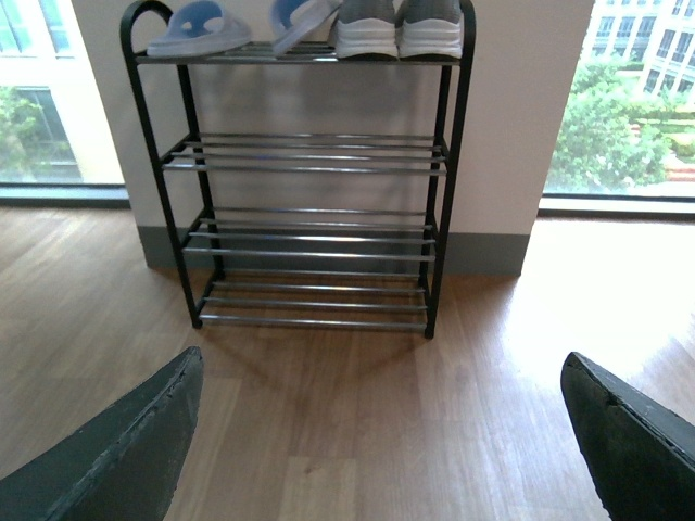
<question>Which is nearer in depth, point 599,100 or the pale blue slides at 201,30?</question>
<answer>The pale blue slides at 201,30</answer>
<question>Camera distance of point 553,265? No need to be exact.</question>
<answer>1097 millimeters</answer>
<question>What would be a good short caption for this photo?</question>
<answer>Shoe rack between two bright windows</answer>
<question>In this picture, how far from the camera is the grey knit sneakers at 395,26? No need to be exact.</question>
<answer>577 millimeters</answer>
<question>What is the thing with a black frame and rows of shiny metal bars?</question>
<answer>It is a metal shoe rack with several tiers.</answer>
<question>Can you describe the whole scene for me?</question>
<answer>A metal rack stands against a pale wall on a wood-look floor, with light blue slides and grey sneakers on its top shelf and the lower shelves empty. Windows on either side show greenery and buildings outside. Two dark gripper fingers reach in from the lower corners.</answer>
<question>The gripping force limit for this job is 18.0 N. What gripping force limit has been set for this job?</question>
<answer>18.0 N</answer>
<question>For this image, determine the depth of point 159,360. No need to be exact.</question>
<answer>808 millimeters</answer>
